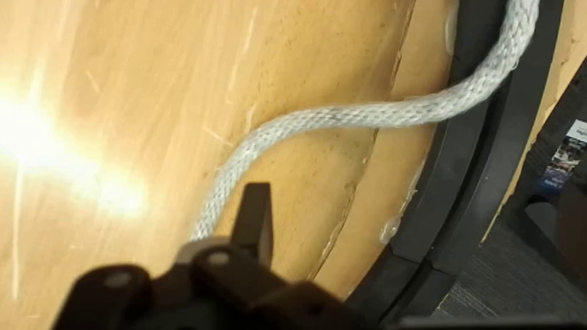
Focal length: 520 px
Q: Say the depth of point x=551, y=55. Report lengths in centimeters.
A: About 34.3 cm
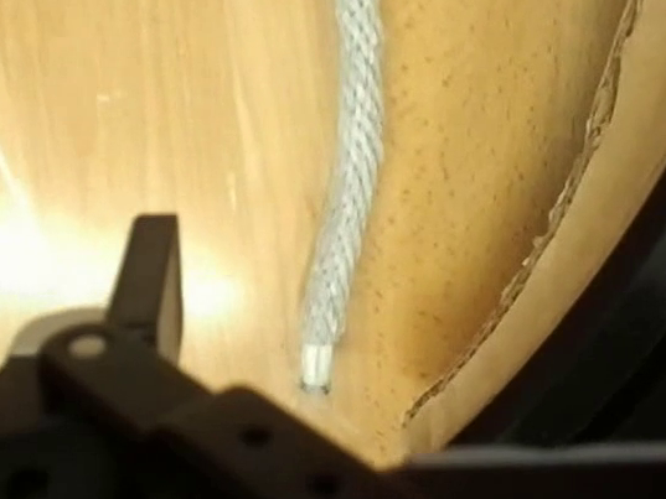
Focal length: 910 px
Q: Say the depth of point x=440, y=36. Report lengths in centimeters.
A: About 35.0 cm
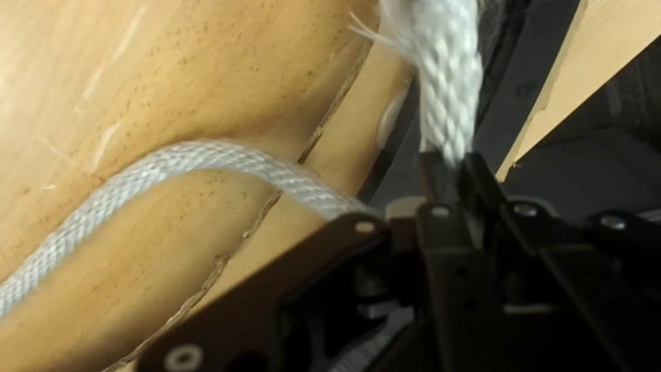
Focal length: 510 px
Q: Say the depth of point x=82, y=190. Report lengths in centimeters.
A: About 34.6 cm
